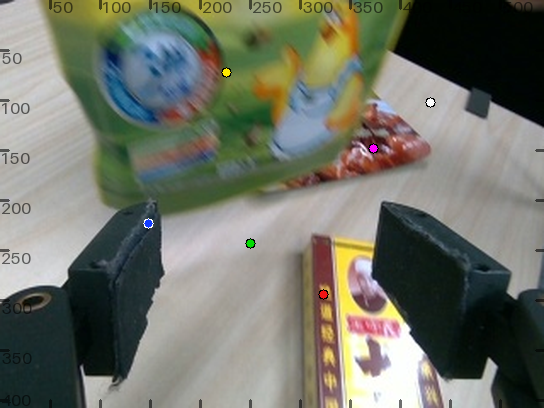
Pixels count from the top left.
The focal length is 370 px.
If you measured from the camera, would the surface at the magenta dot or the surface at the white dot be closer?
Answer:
surface at the magenta dot
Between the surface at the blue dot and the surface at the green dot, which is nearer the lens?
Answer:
surface at the blue dot
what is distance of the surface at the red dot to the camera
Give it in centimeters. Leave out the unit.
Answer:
19.1
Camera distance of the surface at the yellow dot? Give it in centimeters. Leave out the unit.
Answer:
14.5
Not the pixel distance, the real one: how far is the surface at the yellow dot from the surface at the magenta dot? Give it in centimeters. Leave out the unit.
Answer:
18.0
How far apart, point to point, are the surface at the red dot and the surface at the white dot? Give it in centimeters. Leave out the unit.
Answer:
26.1
